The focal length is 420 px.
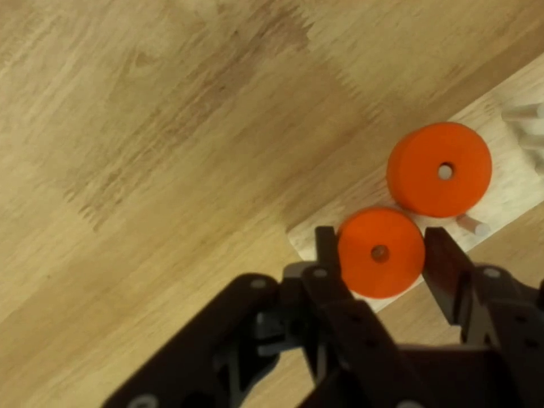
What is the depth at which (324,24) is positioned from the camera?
179 mm

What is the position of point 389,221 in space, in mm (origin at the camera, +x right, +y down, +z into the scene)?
(45, 7, 155)

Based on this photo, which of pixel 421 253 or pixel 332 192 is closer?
pixel 421 253

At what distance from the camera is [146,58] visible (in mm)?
186

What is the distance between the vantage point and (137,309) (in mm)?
204

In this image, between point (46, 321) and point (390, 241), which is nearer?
point (390, 241)

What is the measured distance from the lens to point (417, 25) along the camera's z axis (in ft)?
0.578

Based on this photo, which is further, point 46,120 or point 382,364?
point 46,120

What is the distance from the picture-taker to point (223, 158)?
191 mm

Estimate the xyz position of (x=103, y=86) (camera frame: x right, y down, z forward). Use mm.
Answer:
(-73, -52, 189)

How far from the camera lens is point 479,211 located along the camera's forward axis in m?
0.183

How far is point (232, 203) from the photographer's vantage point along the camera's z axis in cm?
19.4

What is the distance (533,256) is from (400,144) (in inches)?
3.57

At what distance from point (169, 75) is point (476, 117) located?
13.7cm

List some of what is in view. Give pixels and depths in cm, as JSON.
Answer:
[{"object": "wooden rack", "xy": [513, 190], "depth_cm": 18.1}]

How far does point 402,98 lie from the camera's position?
0.181 meters

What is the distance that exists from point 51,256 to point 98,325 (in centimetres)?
3.9

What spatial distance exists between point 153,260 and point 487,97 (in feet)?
0.554
